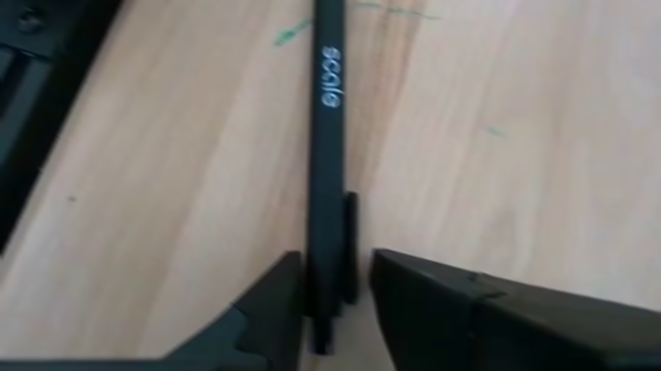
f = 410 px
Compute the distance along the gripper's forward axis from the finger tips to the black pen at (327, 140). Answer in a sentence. Along the tool axis, the black pen at (327, 140) sits beyond the tool tip by 0.5 inches.
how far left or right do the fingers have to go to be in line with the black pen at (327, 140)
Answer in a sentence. Measured sideways from the fingers, the position of the black pen at (327, 140) is 0.2 inches left.
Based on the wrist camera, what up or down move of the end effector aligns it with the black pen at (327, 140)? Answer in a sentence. Relative to where the jaws point in the wrist view, the black pen at (327, 140) is 1.3 inches up.
